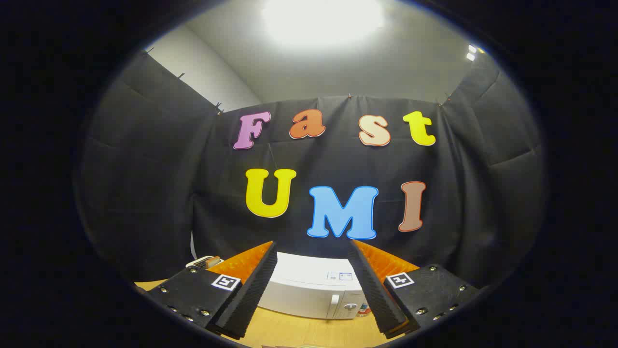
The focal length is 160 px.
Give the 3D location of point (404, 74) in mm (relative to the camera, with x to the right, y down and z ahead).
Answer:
(1208, -1617, 1357)

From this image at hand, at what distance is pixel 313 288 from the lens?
0.365 meters

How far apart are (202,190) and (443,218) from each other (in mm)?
1471

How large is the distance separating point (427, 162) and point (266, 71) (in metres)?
2.246

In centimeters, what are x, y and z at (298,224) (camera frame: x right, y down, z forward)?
(-7.3, 24.9, 74.9)

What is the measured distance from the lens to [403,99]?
0.809 meters

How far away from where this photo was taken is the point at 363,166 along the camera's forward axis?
0.748m

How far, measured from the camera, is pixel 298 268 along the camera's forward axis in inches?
19.97

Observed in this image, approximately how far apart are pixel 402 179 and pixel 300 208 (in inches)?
20.98

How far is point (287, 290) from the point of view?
1.220 ft

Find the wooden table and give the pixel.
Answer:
[309,331]

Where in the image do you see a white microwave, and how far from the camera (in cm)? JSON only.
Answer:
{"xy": [309, 287], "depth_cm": 37.2}

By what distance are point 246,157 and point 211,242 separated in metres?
0.686

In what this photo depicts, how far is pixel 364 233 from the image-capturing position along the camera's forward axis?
2.207ft

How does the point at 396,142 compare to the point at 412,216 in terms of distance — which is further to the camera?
the point at 396,142

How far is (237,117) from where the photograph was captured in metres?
1.011

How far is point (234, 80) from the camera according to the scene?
1570 millimetres

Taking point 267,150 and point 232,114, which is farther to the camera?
point 232,114

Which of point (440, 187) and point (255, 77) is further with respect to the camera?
point (255, 77)
